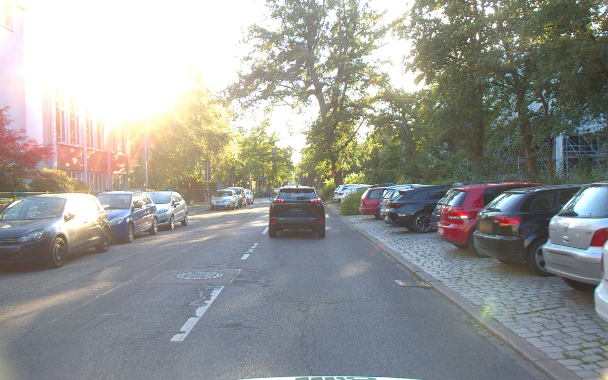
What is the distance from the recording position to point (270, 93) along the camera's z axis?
143ft

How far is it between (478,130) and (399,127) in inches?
428

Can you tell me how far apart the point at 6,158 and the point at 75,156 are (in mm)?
16530

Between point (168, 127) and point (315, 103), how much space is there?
470 inches

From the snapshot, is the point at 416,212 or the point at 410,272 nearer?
the point at 410,272

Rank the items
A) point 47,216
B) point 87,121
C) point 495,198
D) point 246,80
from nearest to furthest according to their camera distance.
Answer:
point 495,198
point 47,216
point 87,121
point 246,80

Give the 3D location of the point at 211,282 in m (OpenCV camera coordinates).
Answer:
(-1.53, 1.43, 8.04)

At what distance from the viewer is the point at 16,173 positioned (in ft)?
65.2

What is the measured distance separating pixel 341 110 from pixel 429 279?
3849 cm

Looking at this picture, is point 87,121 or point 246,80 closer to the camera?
point 87,121

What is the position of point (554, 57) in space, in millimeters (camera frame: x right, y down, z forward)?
(6801, -3413, 14150)

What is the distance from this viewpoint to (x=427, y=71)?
2119cm

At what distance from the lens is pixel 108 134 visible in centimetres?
4050

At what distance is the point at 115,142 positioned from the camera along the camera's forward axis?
4277 centimetres

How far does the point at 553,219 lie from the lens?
7178 mm

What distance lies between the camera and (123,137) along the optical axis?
44985 mm

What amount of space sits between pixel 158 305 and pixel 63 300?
1384 mm

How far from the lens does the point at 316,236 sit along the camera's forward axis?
16.0 metres

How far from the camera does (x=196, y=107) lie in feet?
133

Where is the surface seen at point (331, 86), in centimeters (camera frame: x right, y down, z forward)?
(186, -799, 4282)

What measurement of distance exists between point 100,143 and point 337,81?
65.7 feet

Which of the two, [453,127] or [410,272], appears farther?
[453,127]

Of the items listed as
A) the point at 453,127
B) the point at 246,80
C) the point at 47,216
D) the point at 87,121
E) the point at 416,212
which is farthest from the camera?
the point at 246,80
